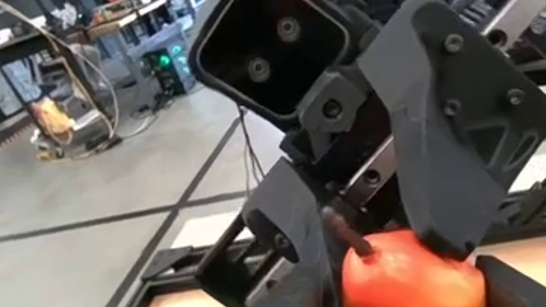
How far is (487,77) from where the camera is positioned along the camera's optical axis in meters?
0.14

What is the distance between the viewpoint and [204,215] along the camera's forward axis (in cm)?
287.3

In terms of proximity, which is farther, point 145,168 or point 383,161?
point 145,168

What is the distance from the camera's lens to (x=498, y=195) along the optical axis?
0.342 feet

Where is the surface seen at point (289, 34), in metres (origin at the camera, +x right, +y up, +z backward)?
(0.007, 0.042, -0.179)

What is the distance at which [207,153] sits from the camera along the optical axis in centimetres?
367.2

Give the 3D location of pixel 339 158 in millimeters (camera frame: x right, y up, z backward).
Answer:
(24, -2, -176)

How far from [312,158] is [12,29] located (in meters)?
5.17

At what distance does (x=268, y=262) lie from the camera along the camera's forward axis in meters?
0.20

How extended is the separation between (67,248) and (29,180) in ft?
5.57

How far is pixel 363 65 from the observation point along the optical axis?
149mm

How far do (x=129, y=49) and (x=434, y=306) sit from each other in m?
5.49

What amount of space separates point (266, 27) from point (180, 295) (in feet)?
1.90

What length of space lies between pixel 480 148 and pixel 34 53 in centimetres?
525.2

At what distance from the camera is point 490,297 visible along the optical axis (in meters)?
0.08

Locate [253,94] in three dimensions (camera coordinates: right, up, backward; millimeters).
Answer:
(-7, 22, -190)

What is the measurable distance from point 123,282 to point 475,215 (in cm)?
265.3

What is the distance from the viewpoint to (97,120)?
492.7 centimetres

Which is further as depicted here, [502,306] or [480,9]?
[480,9]

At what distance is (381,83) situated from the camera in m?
0.14

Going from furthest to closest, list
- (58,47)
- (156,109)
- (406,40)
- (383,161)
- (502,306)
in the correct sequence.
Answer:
1. (156,109)
2. (58,47)
3. (383,161)
4. (406,40)
5. (502,306)

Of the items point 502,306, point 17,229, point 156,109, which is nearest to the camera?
point 502,306

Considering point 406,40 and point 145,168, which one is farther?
point 145,168
